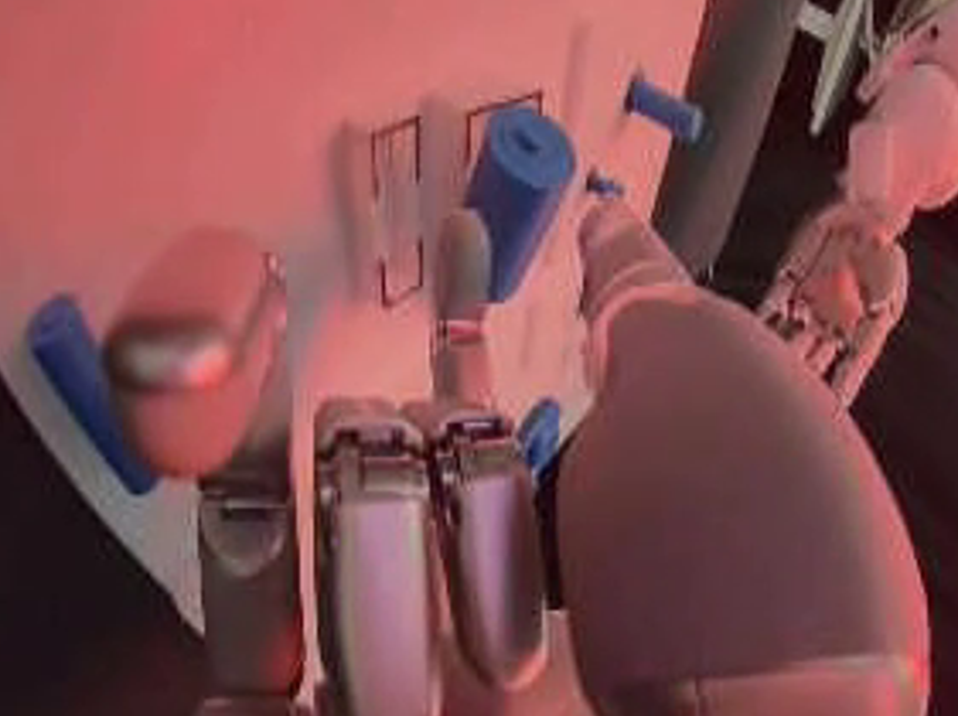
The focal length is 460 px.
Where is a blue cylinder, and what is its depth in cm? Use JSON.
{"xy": [516, 189], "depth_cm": 14.7}
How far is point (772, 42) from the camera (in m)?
0.475
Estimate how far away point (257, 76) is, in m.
0.098
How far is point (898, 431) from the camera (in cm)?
105.8
